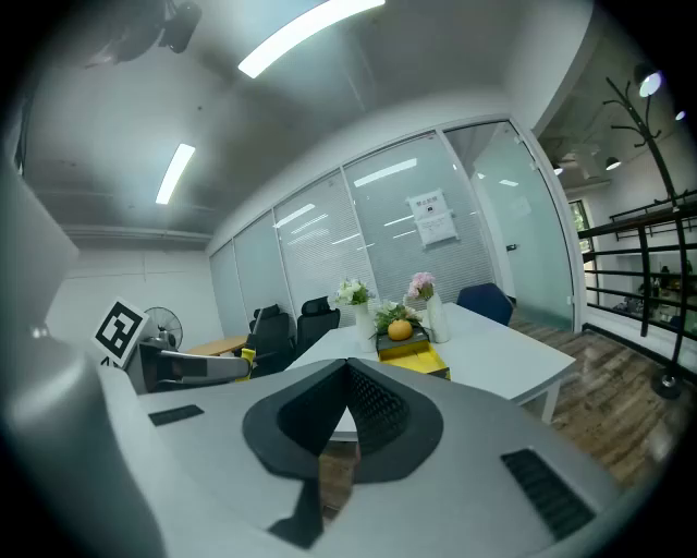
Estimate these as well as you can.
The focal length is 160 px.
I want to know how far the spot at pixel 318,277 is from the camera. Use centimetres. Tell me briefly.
The spot at pixel 318,277 sits 183.2 centimetres from the camera.
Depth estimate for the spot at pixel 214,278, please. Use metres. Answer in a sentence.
The z-distance from the camera to the spot at pixel 214,278 is 2.894 metres.
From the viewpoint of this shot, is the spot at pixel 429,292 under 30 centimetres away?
No
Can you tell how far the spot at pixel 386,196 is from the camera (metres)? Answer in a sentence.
From the viewpoint of this photo, the spot at pixel 386,196 is 1.497 metres away.
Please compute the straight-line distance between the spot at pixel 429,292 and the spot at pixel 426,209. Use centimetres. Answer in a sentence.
The vector from the spot at pixel 429,292 to the spot at pixel 426,209 has a length of 107.4 centimetres.
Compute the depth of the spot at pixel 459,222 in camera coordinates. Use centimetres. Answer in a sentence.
Seen from the camera, the spot at pixel 459,222 lies at a depth of 125.5 centimetres.
